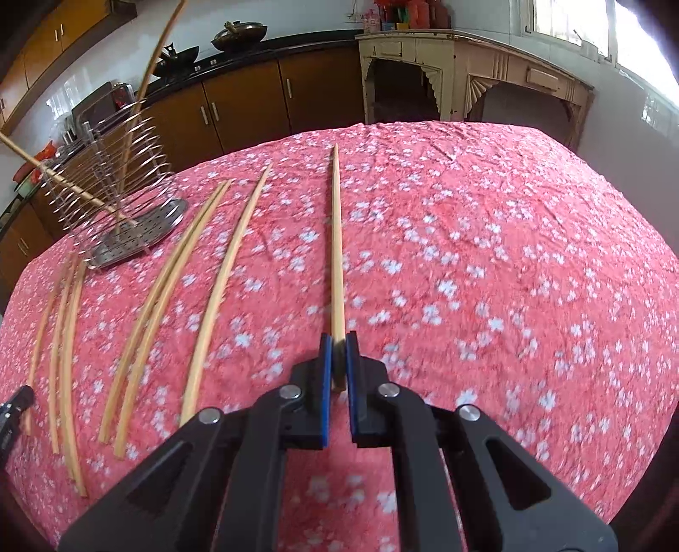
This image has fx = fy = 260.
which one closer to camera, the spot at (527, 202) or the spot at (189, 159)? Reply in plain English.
Of the spot at (527, 202) and the spot at (189, 159), the shallower in depth is the spot at (527, 202).
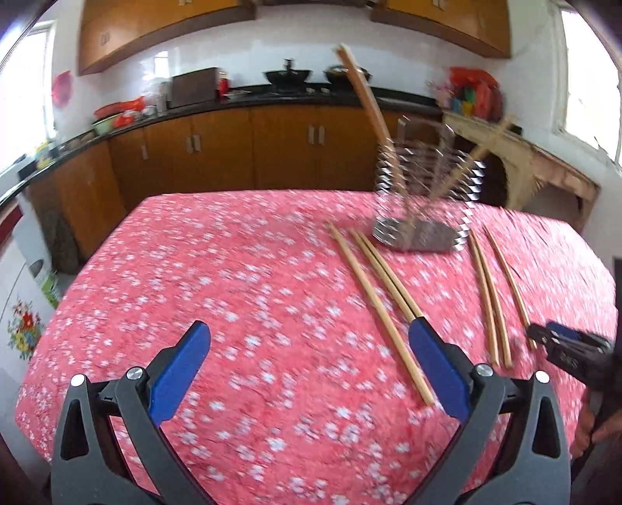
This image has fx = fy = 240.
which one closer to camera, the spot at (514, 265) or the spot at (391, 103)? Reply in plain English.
Of the spot at (514, 265) and the spot at (391, 103), the shallower in depth is the spot at (514, 265).
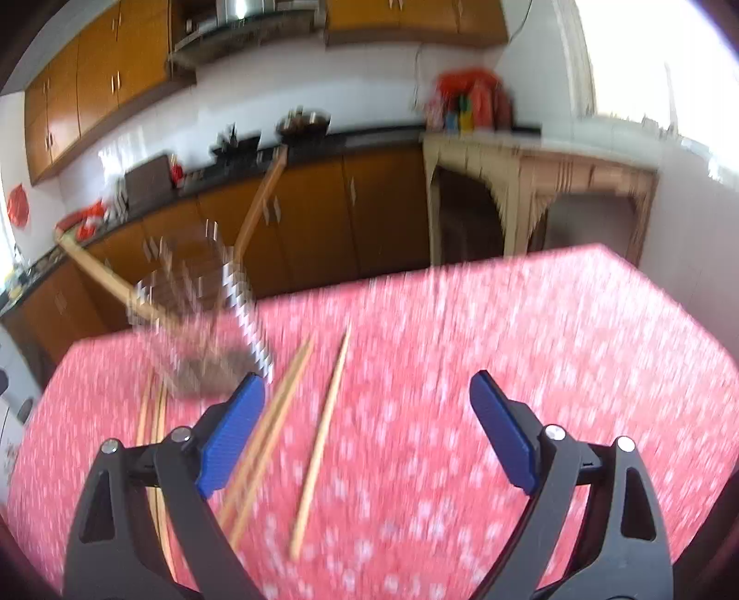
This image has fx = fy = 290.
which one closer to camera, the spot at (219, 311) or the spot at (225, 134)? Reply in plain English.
Of the spot at (219, 311) and the spot at (225, 134), the shallower in depth is the spot at (219, 311).
